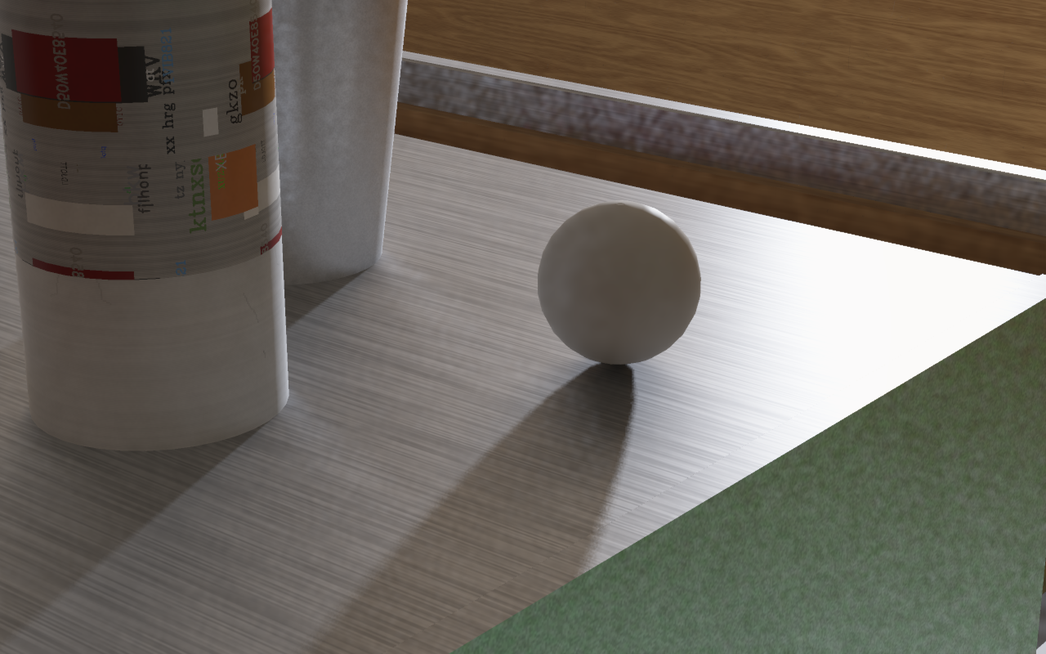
Query: How far is the spot at pixel (778, 535) from where the picture was taken? Use inches. Format: JSON
Result: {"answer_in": 17.5}
Query: Is the spot at pixel (365, 283) nearer the camera than the ball at (619, 282) is? Format: JSON
Result: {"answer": false}
Query: whether the spot at pixel (1016, 335) is farther from the viewer than the spot at pixel (889, 133)
Format: JSON
Result: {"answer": false}
Query: camera to the spot at pixel (339, 91) distance pls
Use inches. Format: JSON
Result: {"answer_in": 20.7}
Query: Work out whether the spot at pixel (440, 590) or the spot at pixel (1033, 143) is the more distant one. Format: JSON
Result: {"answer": "spot at pixel (1033, 143)"}
Query: What is the Euclidean distance between the spot at pixel (339, 91) and the spot at pixel (889, 133)? Use inches. Format: JSON
Result: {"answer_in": 131.5}
